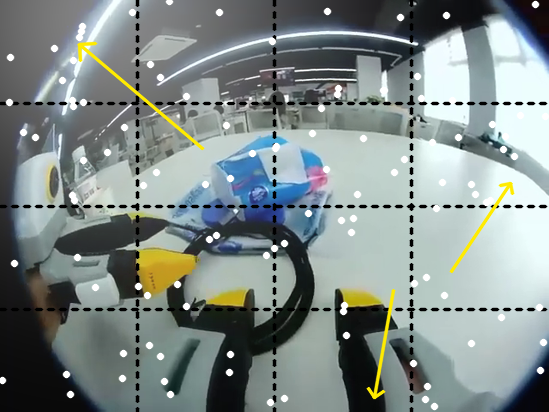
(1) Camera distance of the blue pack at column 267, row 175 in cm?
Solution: 21.3 cm
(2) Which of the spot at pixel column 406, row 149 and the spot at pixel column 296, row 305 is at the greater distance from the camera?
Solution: the spot at pixel column 406, row 149
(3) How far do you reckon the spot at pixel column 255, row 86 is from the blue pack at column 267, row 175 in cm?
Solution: 527.7 cm
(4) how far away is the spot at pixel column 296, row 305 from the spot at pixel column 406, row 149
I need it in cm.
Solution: 63.4 cm
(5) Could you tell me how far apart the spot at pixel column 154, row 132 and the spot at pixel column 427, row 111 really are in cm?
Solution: 696.7 cm
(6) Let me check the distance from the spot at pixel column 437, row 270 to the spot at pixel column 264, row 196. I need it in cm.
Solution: 20.5 cm
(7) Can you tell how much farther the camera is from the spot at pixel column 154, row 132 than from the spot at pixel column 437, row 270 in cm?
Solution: 371.6 cm
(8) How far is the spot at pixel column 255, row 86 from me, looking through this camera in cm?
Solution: 413.7 cm
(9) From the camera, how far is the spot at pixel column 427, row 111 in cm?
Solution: 258.3 cm
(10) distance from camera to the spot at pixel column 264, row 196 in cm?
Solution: 20.0 cm
